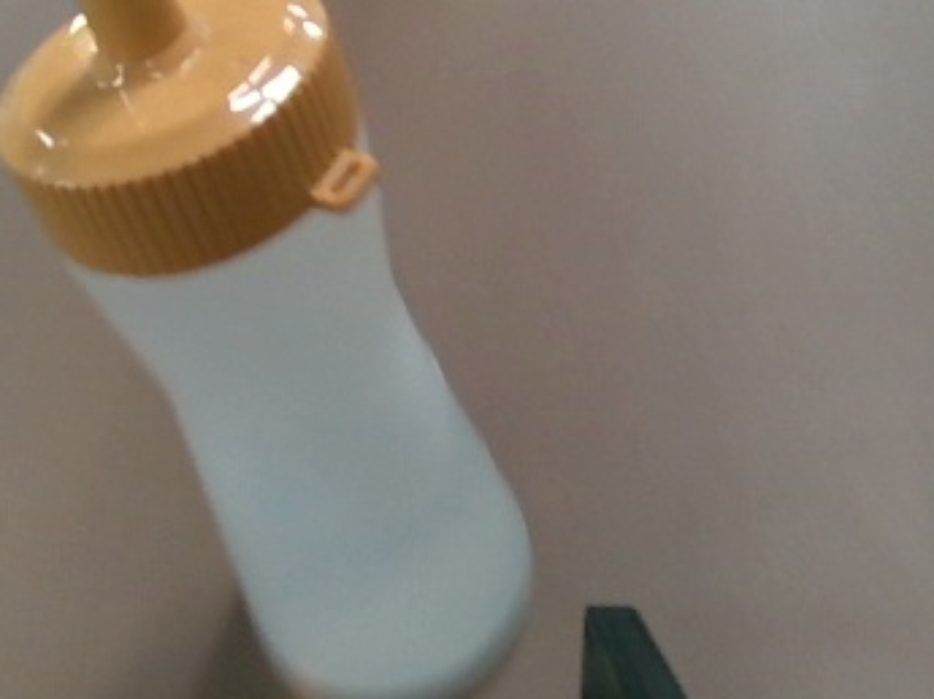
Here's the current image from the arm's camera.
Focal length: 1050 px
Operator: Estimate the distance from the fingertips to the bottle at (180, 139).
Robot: 7.9 cm
